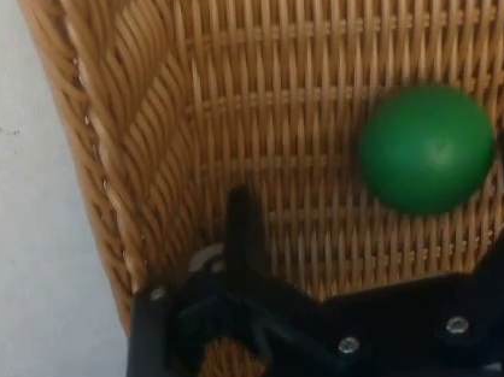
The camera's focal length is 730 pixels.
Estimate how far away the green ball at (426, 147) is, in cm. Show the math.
Real size ≈ 4.3 cm
Edges: (426, 86), (426, 213)
Size in pixels = 213 - 86 = 127 px
Distance = focal length * real size / size in pixels = 730 * 4.3 / 127 = 24.7 cm
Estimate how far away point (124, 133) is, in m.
0.211
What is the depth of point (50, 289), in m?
0.319
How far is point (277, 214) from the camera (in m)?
0.287
